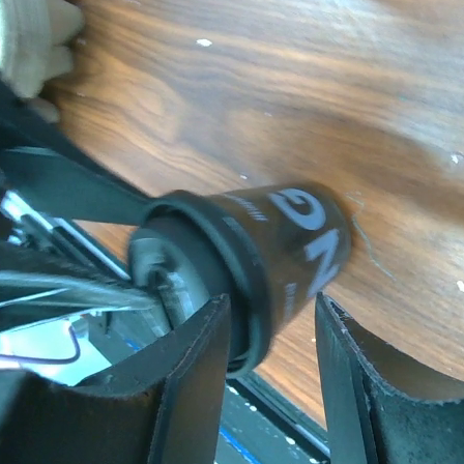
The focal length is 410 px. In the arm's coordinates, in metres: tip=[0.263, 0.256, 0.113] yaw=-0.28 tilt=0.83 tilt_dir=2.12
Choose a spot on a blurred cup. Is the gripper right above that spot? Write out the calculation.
Blurred cup: pixel (287, 248)
Spot straight below the gripper: (388, 236)
Gap right in the picture ~ -0.016 m
Gap up in the picture ~ 0.009 m (measured in the arm's xy plane; from this camera angle, the point appears below the landing spot)
Picture right, in the arm's axes = (cos(yaw), sin(yaw)) = (cos(-0.28), sin(-0.28)) = (0.961, -0.276)
Picture up, in the arm's axes = (-sin(yaw), cos(yaw)) = (0.276, 0.961)
Move = gap right * picture right + gap up * picture up = -0.016 * (0.961, -0.276) + 0.009 * (0.276, 0.961) = (-0.013, 0.013) m
Target = tip + move = (0.263, 0.256) + (-0.013, 0.013) = (0.250, 0.269) m
Distance to move = sqrt((-0.013)**2 + 0.013**2) = 0.018 m
Lined up (within 0.02 m)? 0.018 < 0.02, so yes
